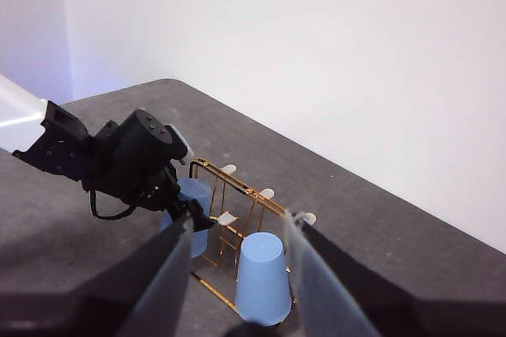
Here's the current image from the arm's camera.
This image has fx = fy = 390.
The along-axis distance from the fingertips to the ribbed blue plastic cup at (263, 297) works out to 28.8 cm.
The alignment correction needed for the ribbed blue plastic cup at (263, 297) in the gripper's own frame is 2.3 cm to the right and 29.5 cm down.
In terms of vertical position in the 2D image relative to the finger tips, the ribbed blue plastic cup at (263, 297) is further down.
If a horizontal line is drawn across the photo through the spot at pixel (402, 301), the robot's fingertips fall above it.
